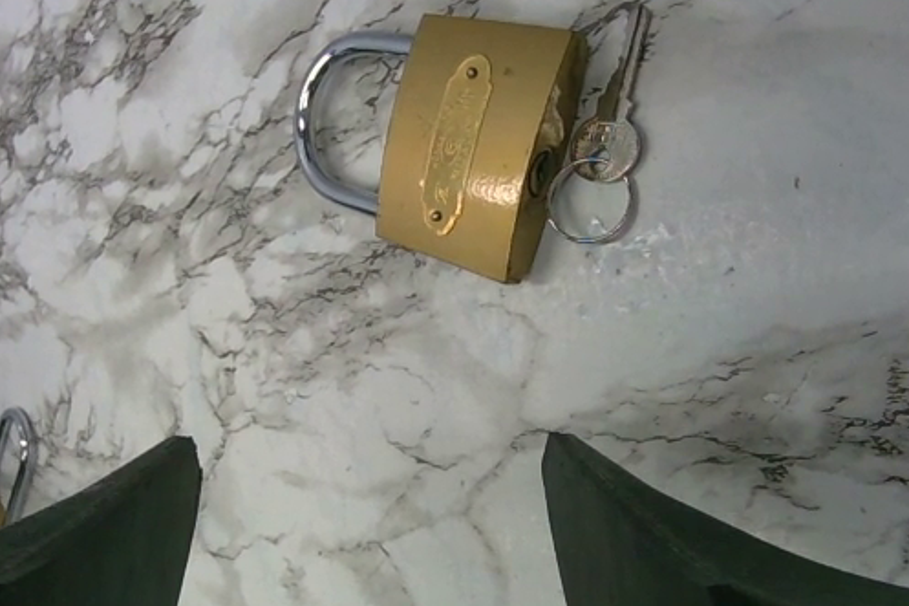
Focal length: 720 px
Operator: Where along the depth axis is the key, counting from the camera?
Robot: About 0.187 m.
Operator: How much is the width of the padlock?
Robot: About 0.065 m.
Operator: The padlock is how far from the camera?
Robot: About 0.191 m.
